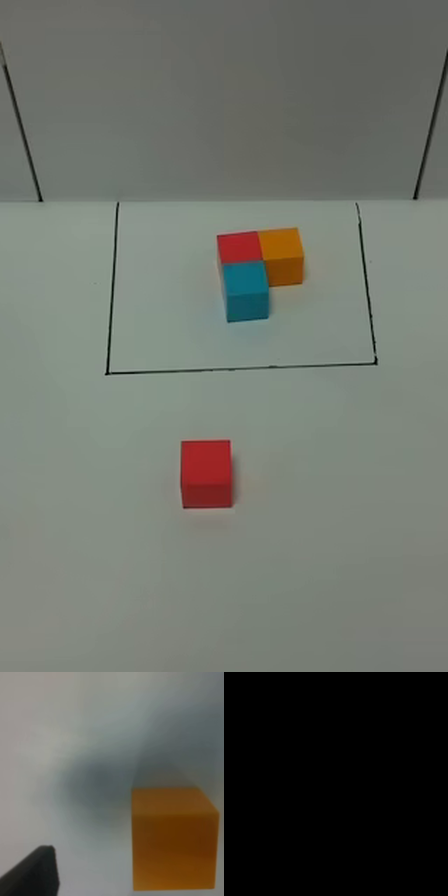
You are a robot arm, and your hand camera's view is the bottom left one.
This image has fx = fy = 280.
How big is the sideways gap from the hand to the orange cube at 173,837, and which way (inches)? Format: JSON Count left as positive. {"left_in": -0.6}
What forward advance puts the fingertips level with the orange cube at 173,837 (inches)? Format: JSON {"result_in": 0.4}
